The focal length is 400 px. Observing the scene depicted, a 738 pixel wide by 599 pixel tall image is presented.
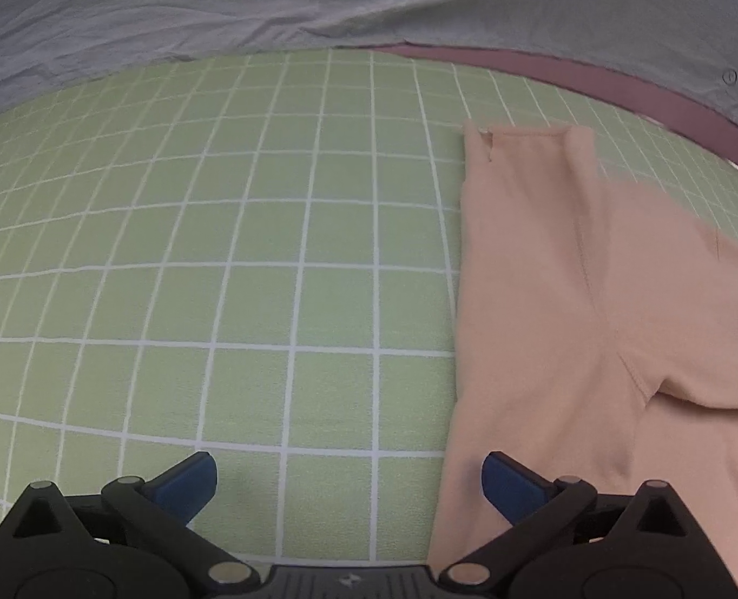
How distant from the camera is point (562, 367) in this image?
0.539ft

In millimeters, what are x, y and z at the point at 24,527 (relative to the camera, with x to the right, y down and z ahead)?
(-74, 45, 52)

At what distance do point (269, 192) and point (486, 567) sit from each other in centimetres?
21.8

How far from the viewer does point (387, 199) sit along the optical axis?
0.23m

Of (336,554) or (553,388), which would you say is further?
(553,388)

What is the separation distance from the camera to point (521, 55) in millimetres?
333

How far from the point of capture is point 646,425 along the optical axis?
164 mm

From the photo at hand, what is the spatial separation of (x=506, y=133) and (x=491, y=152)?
1.24 inches

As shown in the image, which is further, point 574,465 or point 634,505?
point 574,465

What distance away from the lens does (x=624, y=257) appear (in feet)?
0.75

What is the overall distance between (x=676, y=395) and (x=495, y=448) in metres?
0.12

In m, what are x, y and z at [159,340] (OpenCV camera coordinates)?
(-0.100, 0.017, 0.174)

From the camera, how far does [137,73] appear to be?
318 millimetres

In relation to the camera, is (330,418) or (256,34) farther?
(256,34)

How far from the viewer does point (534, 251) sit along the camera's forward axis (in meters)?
0.21

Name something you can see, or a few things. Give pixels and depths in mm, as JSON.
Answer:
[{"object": "green grid mat", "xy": [186, 291], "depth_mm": 189}]

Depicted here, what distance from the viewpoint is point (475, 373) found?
163mm

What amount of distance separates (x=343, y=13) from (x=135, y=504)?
0.39 meters
